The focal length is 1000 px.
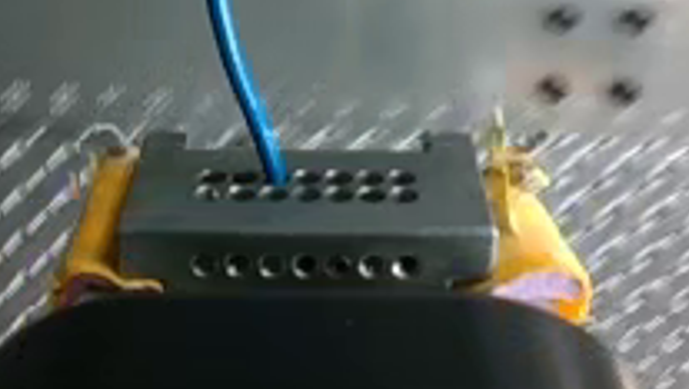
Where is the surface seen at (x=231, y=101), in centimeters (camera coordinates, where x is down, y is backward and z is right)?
(-4.2, -44.7, -5.1)

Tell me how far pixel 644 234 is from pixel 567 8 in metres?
0.12

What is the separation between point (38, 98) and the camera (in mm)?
443

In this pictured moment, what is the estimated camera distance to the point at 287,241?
10.9cm

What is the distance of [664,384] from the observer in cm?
50.7

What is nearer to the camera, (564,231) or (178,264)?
(178,264)

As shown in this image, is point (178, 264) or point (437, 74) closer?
point (178, 264)

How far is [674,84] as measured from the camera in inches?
17.73

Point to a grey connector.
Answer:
(301, 227)

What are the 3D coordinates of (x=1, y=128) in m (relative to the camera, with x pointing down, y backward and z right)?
(-0.030, -0.448, -0.155)

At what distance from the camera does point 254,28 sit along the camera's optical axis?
435 mm

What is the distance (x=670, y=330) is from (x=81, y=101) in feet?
0.99

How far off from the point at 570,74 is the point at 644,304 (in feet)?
0.40

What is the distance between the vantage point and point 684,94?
0.45 meters

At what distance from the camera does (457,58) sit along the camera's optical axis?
0.44 m

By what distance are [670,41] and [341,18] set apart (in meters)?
0.14

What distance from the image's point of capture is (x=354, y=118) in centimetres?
45.2
